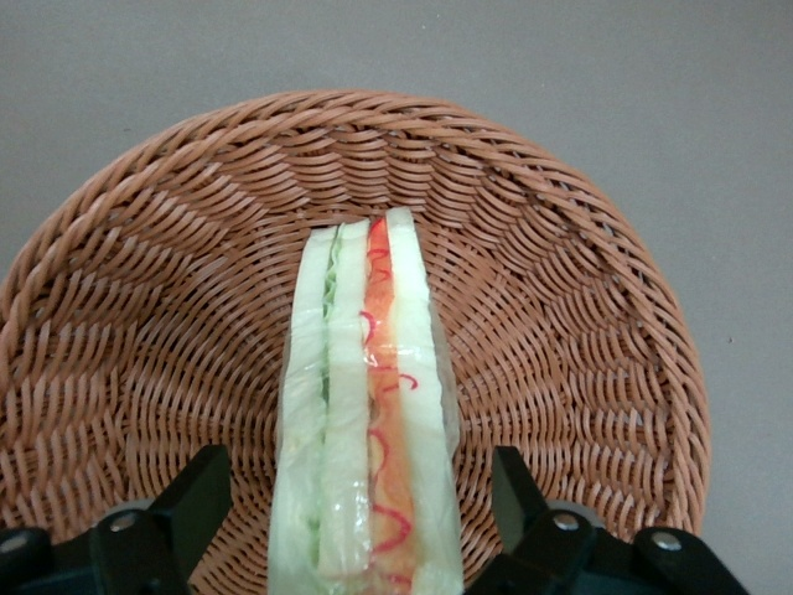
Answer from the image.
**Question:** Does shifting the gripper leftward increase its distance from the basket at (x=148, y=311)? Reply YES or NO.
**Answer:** NO

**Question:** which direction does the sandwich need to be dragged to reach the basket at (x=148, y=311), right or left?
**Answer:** left

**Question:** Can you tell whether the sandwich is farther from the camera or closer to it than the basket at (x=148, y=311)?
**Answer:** closer

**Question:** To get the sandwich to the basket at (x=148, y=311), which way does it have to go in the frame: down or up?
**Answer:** up

